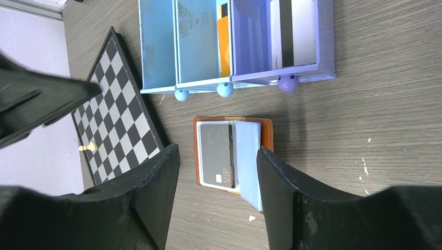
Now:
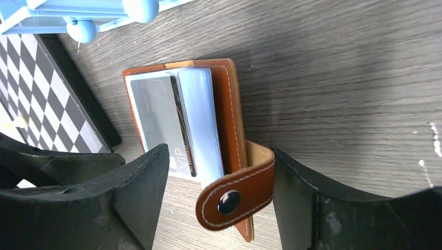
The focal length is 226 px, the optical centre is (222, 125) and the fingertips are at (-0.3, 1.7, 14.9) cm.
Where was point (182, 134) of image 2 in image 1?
[229, 160]
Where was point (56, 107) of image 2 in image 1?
[133, 137]
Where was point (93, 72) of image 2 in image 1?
[168, 116]
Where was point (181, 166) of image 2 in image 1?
[225, 181]
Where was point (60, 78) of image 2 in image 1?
[145, 118]
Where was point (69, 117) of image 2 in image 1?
[142, 144]
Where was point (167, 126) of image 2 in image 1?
[220, 155]
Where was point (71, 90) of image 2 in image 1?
[152, 126]
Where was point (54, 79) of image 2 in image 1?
[140, 118]
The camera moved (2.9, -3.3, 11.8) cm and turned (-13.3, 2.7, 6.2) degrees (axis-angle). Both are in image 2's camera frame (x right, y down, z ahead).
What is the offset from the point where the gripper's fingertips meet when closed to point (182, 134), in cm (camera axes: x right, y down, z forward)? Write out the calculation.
In image 1: (229, 160)
Lens distortion: small
With the camera's turn undone = (229, 160) rotated by (13.3, -2.7, -6.2) degrees = (219, 107)
Parallax in x = 219 − 182 = 37 px
Pixels from centre = 219 − 222 = -3 px
Depth = (focal length × move right − pixels from centre × move ahead) / parallax = (226 × 2.9 − (-3) × 11.8) / 37 = (655.4 − (-35.4)) / 37 = 690.8 / 37 = 18.7 cm
Right of the camera = (x − centre x) × depth / focal length = (182 − 222) × 18.7 / 226 = -3.3 cm
Down from the camera = (y − centre y) × depth / focal length = (134 − 125) × 18.7 / 226 = 0.7 cm
From the fingertips = (right, down, depth) − fingertips = (-3.3, 0.7, 18.7) − (-0.3, 1.7, 14.9) = (-3.0, -1.0, 3.8) cm
Would the fingertips close on that exact spot? no
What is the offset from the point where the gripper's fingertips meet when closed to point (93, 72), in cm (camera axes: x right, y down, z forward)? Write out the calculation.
In image 1: (168, 116)
Lens distortion: small
With the camera's turn undone = (168, 116) rotated by (13.3, -2.7, -6.2) degrees = (151, 69)
Parallax in x = 151 − 93 = 58 px
Pixels from centre = 151 − 222 = -71 px
Depth = (focal length × move right − pixels from centre × move ahead) / parallax = (226 × 2.9 − (-71) × 11.8) / 58 = (655.4 − (-837.8)) / 58 = 1493.2 / 58 = 25.7 cm
Right of the camera ≈ -14.9 cm
Down from the camera ≈ -6.2 cm
From the fingertips = (right, down, depth) − fingertips = (-14.9, -6.2, 25.7) − (-0.3, 1.7, 14.9) = (-14.6, -7.9, 10.8) cm
Would the fingertips close on that exact spot? no
